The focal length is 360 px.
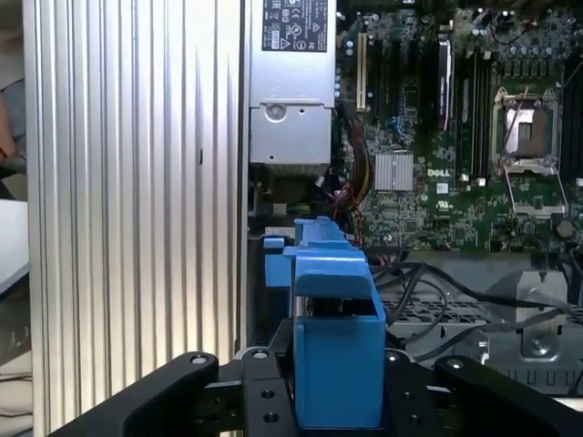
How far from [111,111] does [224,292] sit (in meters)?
0.26

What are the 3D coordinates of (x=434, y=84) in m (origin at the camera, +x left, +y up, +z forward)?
(-0.145, 0.141, 0.363)

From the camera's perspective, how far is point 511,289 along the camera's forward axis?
0.35m

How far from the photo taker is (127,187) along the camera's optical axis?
17.25 inches

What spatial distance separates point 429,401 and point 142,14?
508 mm

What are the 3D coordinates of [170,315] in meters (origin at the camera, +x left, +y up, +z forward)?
(0.149, -0.114, 0.446)

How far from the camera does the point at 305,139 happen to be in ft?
0.91

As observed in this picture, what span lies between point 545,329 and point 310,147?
0.958 feet

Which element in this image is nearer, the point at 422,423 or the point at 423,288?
the point at 422,423

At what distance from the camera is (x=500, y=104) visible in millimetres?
415

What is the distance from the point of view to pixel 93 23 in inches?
17.15

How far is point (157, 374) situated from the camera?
10.2 centimetres

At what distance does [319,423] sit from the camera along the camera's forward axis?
0.10 m

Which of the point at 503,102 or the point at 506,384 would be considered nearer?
the point at 506,384

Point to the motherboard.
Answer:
[437,137]

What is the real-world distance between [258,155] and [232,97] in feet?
0.66

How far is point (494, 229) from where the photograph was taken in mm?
426

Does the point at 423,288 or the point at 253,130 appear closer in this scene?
the point at 253,130
